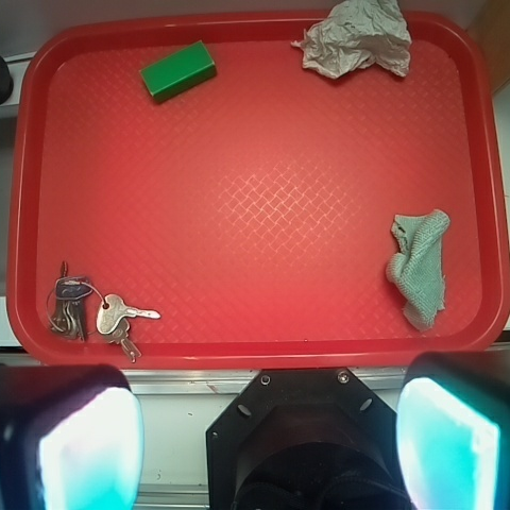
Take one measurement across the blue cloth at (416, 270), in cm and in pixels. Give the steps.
Actual span ≈ 9.6 cm
Opposite edges: (413, 325), (420, 216)
Apparent span = sqrt((420 - 413)^2 + (325 - 216)^2) = 109 px
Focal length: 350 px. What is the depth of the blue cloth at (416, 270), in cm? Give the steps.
Distance from the camera = focal length * actual span / apparent span = 350 * 9.6 / 109 = 30.8 cm
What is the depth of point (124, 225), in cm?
31.7
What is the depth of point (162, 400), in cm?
31.2
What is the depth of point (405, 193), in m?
0.32
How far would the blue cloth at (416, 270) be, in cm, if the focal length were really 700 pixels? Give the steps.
Distance from the camera = focal length * actual span / apparent span = 700 * 9.6 / 109 = 61.7 cm
